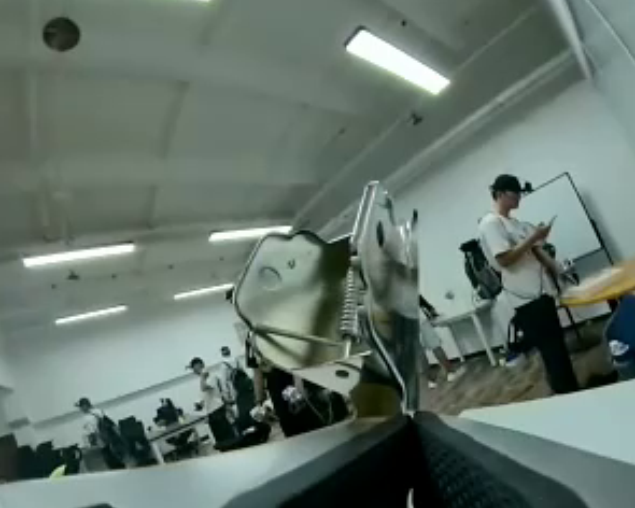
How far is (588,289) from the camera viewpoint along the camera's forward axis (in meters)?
1.440

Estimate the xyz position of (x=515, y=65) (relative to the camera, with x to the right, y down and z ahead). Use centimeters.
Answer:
(217.1, -225.2, 298.5)

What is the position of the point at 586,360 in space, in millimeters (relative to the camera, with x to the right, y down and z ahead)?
(2319, 979, 2148)

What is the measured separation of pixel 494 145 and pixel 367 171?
202.6 cm

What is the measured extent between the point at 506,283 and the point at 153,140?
3.856m

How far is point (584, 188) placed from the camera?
265.0 centimetres

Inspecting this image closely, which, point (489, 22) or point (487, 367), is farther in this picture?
point (487, 367)

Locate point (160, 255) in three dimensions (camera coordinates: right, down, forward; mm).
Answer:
(-2892, 16, 6017)

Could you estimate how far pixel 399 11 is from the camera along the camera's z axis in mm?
2660

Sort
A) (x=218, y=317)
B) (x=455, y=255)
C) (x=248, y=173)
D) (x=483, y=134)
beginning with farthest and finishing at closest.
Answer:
(x=218, y=317), (x=248, y=173), (x=455, y=255), (x=483, y=134)

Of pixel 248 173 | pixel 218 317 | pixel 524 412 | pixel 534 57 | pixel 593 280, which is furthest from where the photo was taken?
pixel 218 317

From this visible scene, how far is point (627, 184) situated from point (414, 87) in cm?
289.5

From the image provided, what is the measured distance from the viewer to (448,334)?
436.0 centimetres

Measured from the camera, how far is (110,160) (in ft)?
11.918

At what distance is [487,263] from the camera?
1.949 m

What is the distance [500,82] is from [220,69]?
3085 millimetres

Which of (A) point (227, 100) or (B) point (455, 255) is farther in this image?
(B) point (455, 255)

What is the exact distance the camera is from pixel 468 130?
333.8 cm

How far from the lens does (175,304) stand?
22.264 ft

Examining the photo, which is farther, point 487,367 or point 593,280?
point 487,367

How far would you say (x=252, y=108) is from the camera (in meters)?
3.661

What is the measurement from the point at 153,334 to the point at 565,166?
7.399 meters

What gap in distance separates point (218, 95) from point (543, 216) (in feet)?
12.167
